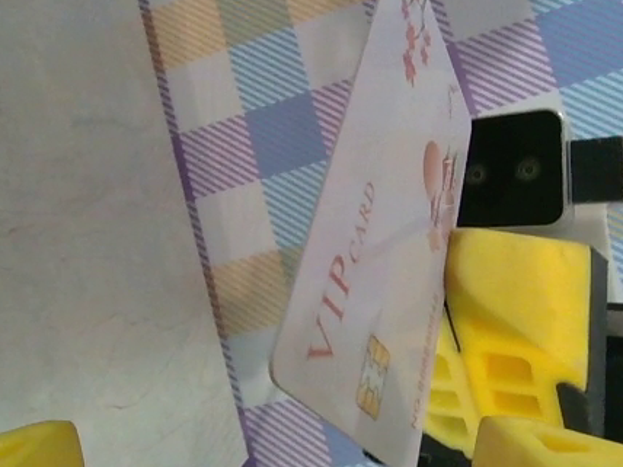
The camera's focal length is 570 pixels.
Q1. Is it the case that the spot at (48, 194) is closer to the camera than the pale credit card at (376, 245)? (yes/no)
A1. No

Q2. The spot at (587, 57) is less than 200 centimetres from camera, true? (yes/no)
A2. Yes

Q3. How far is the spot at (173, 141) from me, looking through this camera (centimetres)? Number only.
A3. 73

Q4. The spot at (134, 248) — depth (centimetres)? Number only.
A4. 49

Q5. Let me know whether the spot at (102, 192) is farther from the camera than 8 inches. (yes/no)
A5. Yes

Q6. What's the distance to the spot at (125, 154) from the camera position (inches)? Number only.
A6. 21

